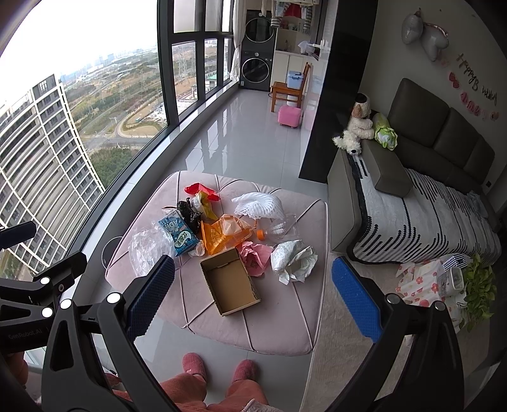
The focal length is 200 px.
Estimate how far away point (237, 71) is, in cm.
299.0
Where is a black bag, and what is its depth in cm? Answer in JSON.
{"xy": [189, 214], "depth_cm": 60.6}
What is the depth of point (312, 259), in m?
0.54
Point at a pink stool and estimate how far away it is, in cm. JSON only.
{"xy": [290, 115], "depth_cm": 219.7}
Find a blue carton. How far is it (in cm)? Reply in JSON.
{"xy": [178, 233], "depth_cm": 56.3}
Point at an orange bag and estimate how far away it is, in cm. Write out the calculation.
Pixel: (221, 234)
Opposite edges: (203, 240), (247, 223)
Size in pixels = √((247 - 203)² + (240 - 223)²) = 47 px
True size ≈ 14.8 cm
Distance = focal length × true size / size in pixels = 200 × 14.8 / 47 = 63.0 cm
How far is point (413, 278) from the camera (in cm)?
98.5
